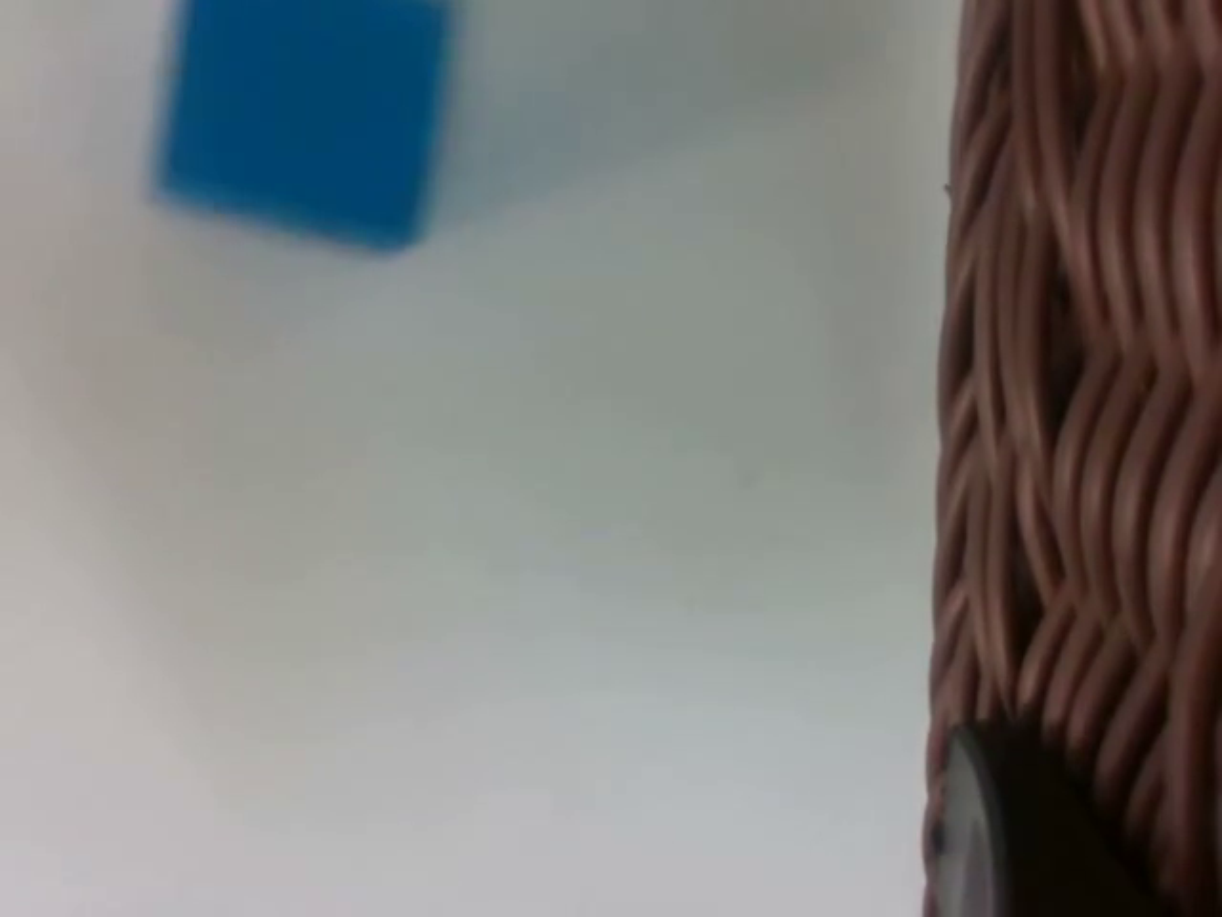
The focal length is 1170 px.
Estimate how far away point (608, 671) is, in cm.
31.0
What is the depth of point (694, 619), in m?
0.316
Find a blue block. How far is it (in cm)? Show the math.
Location: (306, 113)
Opposite edges: (168, 89), (434, 128)
Size in pixels = sqrt((434 - 168)^2 + (128 - 89)^2) = 269 px
Real size: about 5.7 cm
Depth = focal length * real size / size in pixels = 1170 * 5.7 / 269 = 24.8 cm
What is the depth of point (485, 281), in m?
0.288
